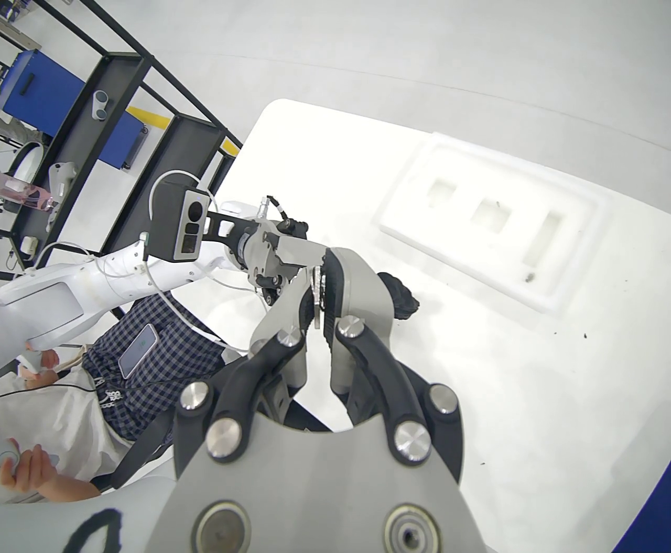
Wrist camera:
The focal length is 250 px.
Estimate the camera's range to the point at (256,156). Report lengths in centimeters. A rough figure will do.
65

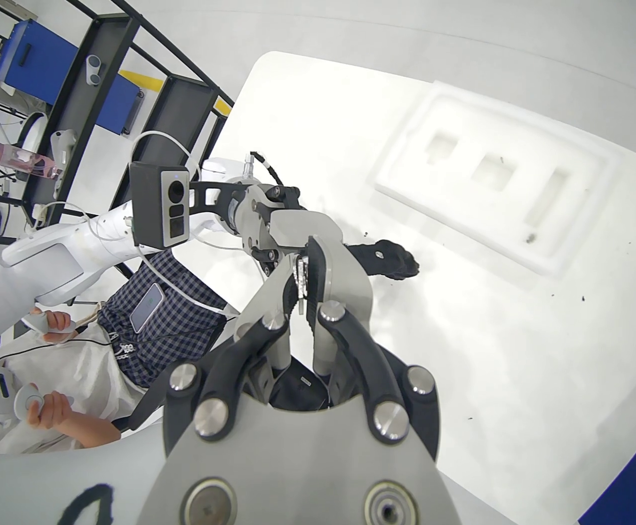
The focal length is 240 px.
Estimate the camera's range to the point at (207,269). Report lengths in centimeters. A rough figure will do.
60

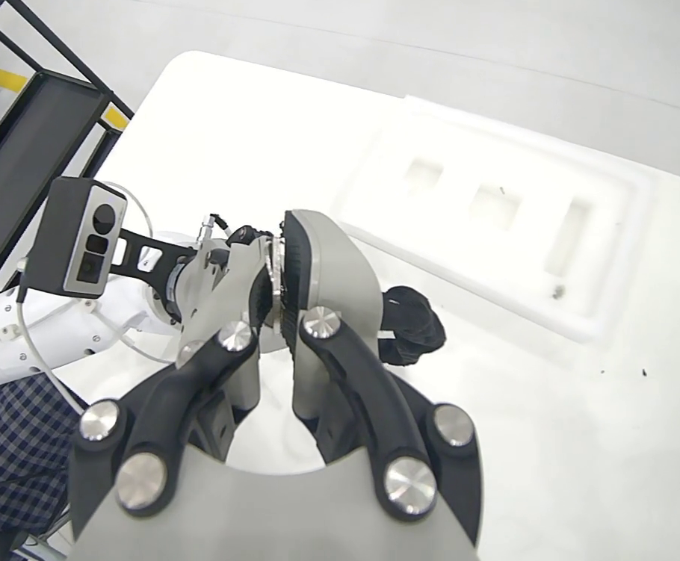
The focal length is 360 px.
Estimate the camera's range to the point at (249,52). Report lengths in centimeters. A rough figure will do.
142

